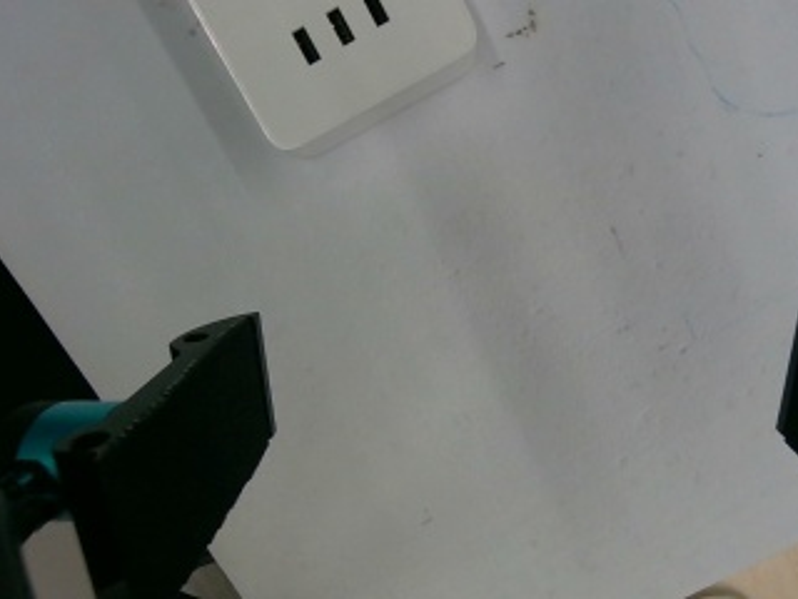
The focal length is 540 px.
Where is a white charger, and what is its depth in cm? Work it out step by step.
Pixel: (332, 61)
Endpoints: (233, 77), (457, 77)
Size in pixels = 457 − 233 = 224 px
Real size ≈ 8.2 cm
Depth = focal length × real size / size in pixels = 540 × 8.2 / 224 = 19.8 cm
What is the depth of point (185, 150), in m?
0.224
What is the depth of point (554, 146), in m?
0.229
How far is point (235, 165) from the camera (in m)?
0.226
